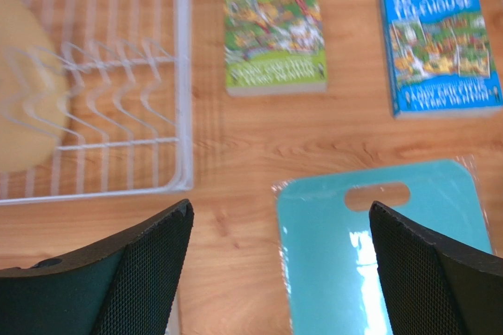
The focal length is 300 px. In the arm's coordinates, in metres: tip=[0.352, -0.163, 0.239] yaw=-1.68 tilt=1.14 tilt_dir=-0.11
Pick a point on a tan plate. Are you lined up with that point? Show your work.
Tan plate: pixel (24, 93)
Spot straight below the gripper: (280, 234)
Error right in the image ≈ -0.294 m
Error up in the image ≈ 0.148 m
Image right, in the arm's axes = (cos(yaw), sin(yaw)) = (cos(-1.68), sin(-1.68)) = (-0.109, -0.994)
Image up, in the arm's axes = (-sin(yaw), cos(yaw)) = (0.994, -0.109)
Move = error right × image right + error up × image up = -0.294 × (-0.109, -0.994) + 0.148 × (0.994, -0.109) = (0.179, 0.276) m
Target = tip + move = (0.352, -0.163) + (0.179, 0.276) = (0.531, 0.113) m
Distance to move = √(0.179² + 0.276²) = 0.329 m
Lined up (within 0.02 m)? 0.329 ≥ 0.02, so no
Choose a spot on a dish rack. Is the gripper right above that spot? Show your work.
Dish rack: pixel (121, 40)
Spot straight below the gripper: (280, 234)
Error right in the image ≈ -0.228 m
Error up in the image ≈ 0.264 m
Image right, in the arm's axes = (cos(yaw), sin(yaw)) = (cos(-1.68), sin(-1.68)) = (-0.109, -0.994)
Image up, in the arm's axes = (-sin(yaw), cos(yaw)) = (0.994, -0.109)
Move = error right × image right + error up × image up = -0.228 × (-0.109, -0.994) + 0.264 × (0.994, -0.109) = (0.287, 0.198) m
Target = tip + move = (0.352, -0.163) + (0.287, 0.198) = (0.639, 0.035) m
Distance to move = √(0.287² + 0.198²) = 0.349 m
Lined up (within 0.02 m)? 0.349 ≥ 0.02, so no
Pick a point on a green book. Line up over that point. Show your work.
Green book: pixel (275, 50)
Spot straight below the gripper: (280, 234)
Error right in the image ≈ -0.011 m
Error up in the image ≈ 0.233 m
Image right, in the arm's axes = (cos(yaw), sin(yaw)) = (cos(-1.68), sin(-1.68)) = (-0.109, -0.994)
Image up, in the arm's axes = (-sin(yaw), cos(yaw)) = (0.994, -0.109)
Move = error right × image right + error up × image up = -0.011 × (-0.109, -0.994) + 0.233 × (0.994, -0.109) = (0.233, -0.014) m
Target = tip + move = (0.352, -0.163) + (0.233, -0.014) = (0.585, -0.177) m
Distance to move = √(0.233² + (-0.014)²) = 0.233 m
Lined up to begin with (within 0.02 m)? 0.233 ≥ 0.02, so no
